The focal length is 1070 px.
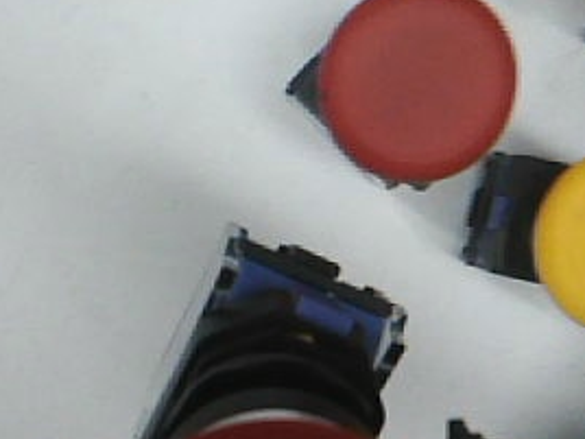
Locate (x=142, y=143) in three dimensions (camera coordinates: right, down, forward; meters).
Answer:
(-0.039, -0.020, 0.279)

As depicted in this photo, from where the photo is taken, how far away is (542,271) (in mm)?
212

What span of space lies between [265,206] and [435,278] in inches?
1.93

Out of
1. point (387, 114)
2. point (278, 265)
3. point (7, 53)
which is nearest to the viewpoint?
point (278, 265)

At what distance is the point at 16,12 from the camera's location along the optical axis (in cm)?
27.4

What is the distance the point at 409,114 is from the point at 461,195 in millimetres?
81

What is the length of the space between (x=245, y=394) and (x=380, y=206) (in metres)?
0.153

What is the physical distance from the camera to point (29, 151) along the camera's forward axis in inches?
10.91

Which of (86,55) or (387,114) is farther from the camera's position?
(86,55)

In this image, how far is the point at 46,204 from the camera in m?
0.278

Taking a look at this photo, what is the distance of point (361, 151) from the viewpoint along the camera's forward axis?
8.16 inches

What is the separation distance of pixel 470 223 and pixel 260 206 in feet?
0.179

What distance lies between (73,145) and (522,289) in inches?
4.89

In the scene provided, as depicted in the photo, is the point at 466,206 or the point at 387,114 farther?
the point at 466,206

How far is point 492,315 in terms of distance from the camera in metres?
0.285

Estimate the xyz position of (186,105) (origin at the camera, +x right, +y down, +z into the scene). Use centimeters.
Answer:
(-2.7, -2.9, 27.9)

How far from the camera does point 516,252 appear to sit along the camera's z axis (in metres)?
0.244

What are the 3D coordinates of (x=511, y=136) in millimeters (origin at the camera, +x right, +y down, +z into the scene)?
(57, -21, 282)

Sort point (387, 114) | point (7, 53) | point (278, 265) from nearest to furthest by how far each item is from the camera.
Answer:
point (278, 265) < point (387, 114) < point (7, 53)

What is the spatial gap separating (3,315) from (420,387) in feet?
0.369

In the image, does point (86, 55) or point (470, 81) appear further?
point (86, 55)

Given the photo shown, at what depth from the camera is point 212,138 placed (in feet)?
0.917

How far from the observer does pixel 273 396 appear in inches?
5.15
